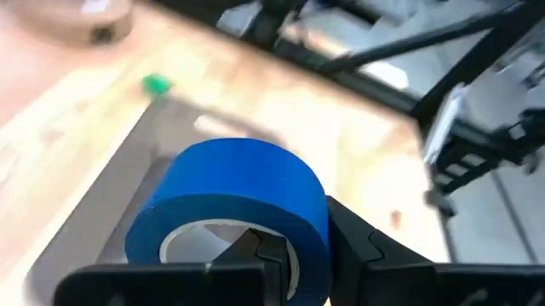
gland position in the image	not in this picture
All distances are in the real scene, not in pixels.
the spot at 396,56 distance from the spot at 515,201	235 centimeters
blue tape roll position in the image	234,200
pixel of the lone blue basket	not visible
